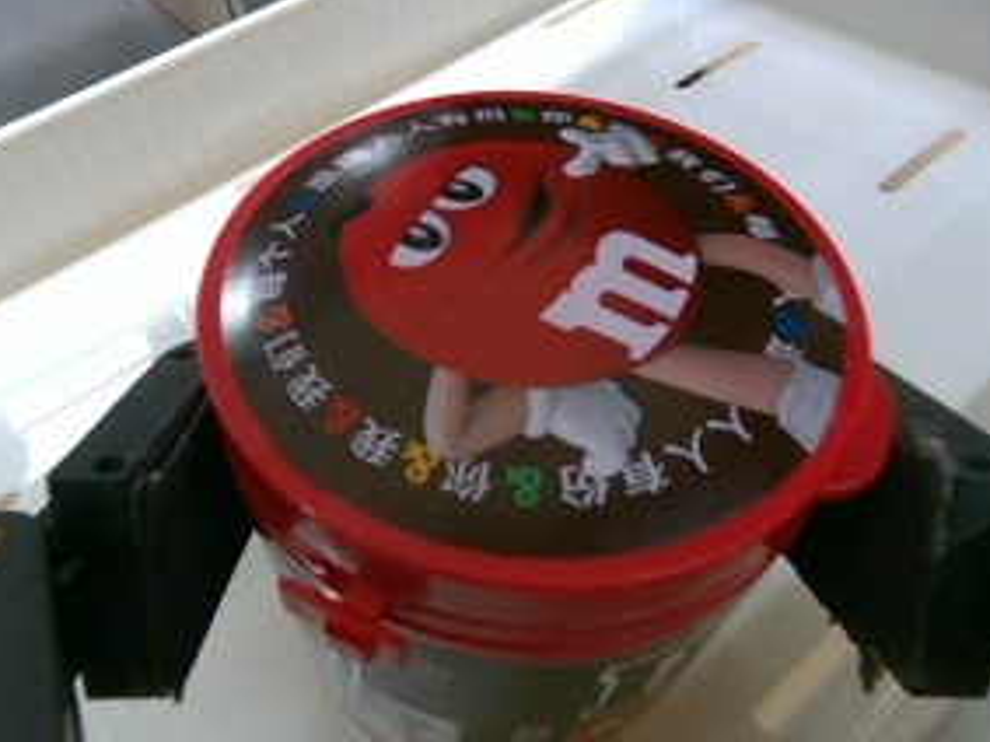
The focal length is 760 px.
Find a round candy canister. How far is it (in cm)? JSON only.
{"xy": [550, 397], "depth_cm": 6.8}
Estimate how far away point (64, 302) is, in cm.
21.1
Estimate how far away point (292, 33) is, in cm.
21.5
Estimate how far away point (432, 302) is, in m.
0.075
